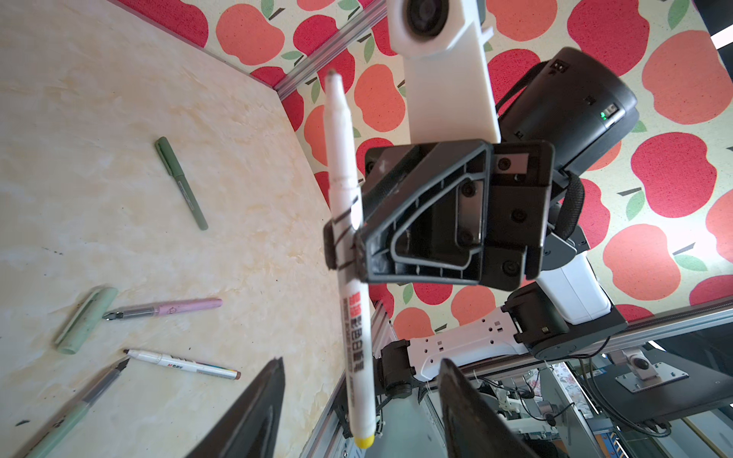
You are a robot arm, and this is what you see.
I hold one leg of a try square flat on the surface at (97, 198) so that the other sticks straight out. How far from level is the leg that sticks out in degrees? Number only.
90
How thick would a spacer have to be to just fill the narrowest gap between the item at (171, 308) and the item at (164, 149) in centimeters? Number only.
9.7
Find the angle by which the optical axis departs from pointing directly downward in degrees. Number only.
71
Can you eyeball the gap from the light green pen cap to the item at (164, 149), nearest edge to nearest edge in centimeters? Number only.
13.4
